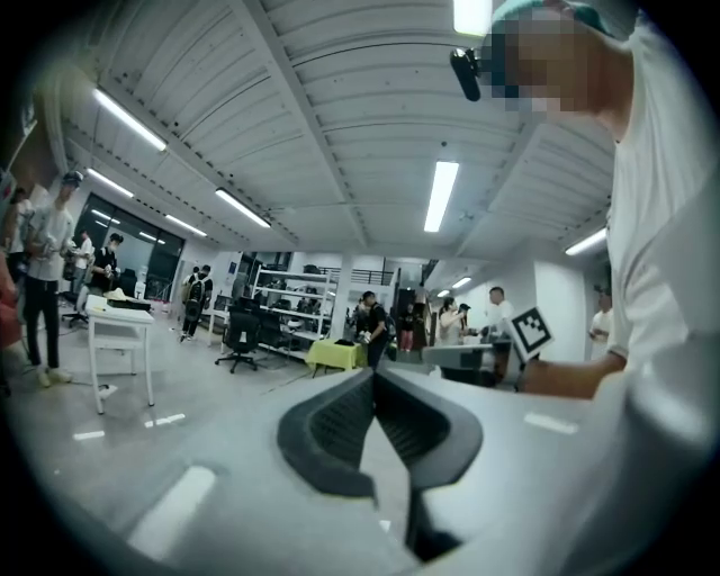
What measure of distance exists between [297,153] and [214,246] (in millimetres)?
5019

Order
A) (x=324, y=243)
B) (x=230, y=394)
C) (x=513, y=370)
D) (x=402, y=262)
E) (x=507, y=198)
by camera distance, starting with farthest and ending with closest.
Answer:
(x=402, y=262)
(x=324, y=243)
(x=507, y=198)
(x=230, y=394)
(x=513, y=370)

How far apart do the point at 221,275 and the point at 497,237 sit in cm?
765.1

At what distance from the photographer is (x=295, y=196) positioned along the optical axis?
2.590 m

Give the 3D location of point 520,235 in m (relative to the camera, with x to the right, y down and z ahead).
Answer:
(2.985, -0.992, 2.533)

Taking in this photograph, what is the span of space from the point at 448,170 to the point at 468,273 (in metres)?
4.197

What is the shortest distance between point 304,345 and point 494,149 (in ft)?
15.139

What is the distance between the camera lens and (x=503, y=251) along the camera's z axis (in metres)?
3.221

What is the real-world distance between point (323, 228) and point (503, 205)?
345.4cm

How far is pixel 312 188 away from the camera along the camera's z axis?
2374 millimetres

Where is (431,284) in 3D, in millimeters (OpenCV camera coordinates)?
(1997, -85, 4970)

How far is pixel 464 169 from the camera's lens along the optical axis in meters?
1.607

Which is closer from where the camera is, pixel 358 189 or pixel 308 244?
pixel 358 189

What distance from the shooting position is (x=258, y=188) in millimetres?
2377

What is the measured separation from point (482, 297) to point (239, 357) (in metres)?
5.798

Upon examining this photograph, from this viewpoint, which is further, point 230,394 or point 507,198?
point 507,198

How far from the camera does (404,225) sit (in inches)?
122.50

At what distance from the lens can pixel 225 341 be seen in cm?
208.6

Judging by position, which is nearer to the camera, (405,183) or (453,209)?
(405,183)

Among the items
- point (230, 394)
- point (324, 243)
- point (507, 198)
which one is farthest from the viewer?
point (324, 243)

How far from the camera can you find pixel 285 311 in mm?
3450

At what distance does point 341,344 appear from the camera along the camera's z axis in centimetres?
272.8

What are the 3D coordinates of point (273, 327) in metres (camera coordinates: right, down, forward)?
(-1.621, 0.727, 2.733)
